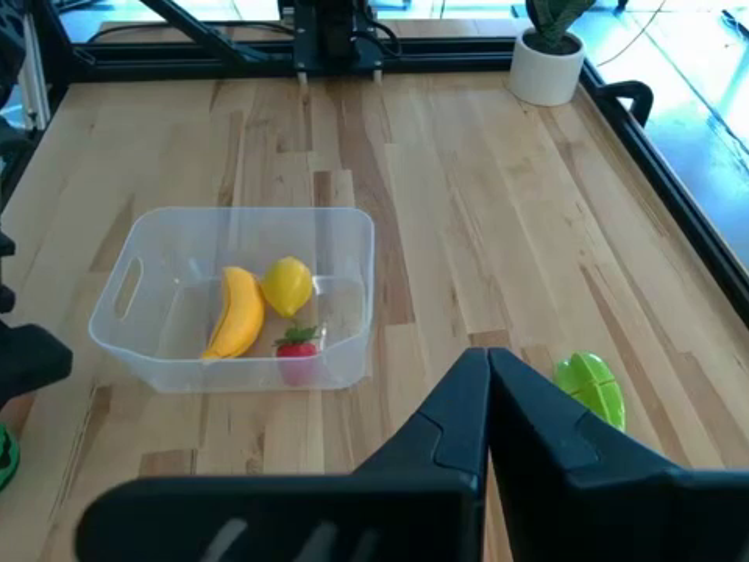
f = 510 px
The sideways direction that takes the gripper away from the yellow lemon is right.
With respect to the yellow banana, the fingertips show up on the right side of the frame.
